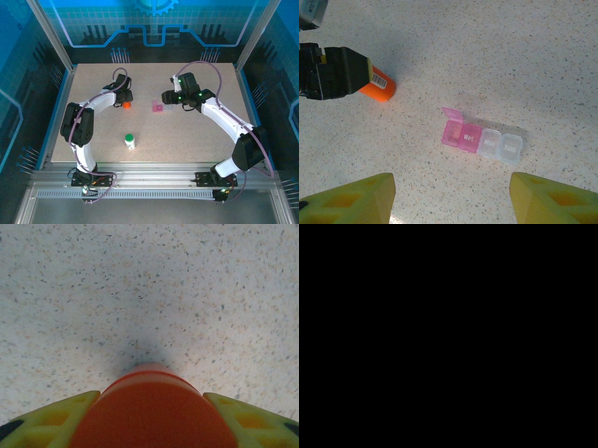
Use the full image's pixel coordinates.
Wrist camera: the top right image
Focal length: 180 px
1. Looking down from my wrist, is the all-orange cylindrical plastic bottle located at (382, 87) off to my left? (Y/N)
Y
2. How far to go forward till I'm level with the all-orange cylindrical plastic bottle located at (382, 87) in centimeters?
24.0
